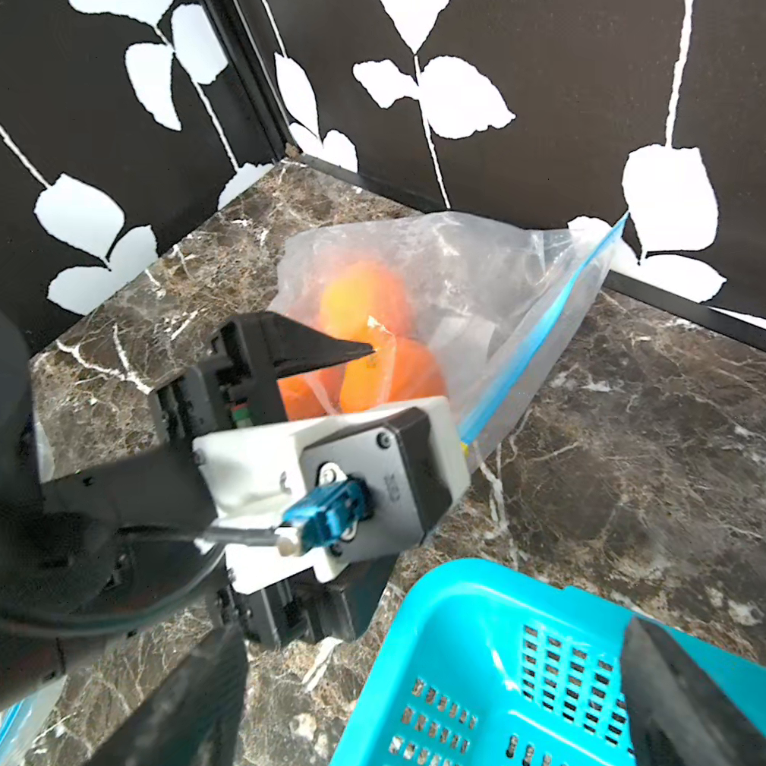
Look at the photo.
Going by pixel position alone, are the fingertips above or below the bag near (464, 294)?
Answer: Below
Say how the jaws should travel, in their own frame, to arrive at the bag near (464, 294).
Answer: Right: 33 millimeters, down: 73 millimeters and forward: 383 millimeters
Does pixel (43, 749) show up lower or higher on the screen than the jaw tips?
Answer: Lower
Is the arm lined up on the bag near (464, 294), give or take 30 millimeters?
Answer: No
